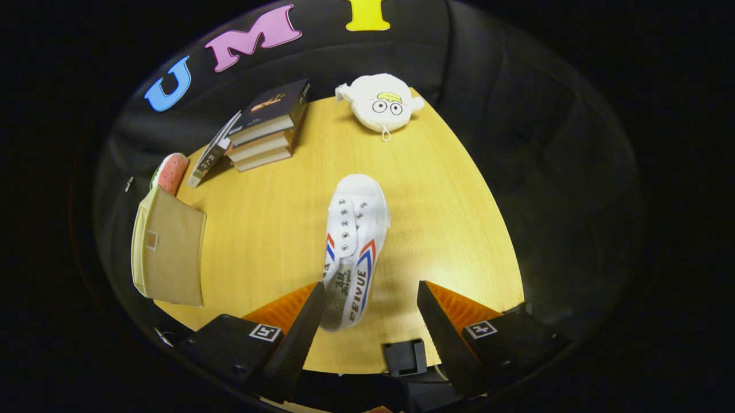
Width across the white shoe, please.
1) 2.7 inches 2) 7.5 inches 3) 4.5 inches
1
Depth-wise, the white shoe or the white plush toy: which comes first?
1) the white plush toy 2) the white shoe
2
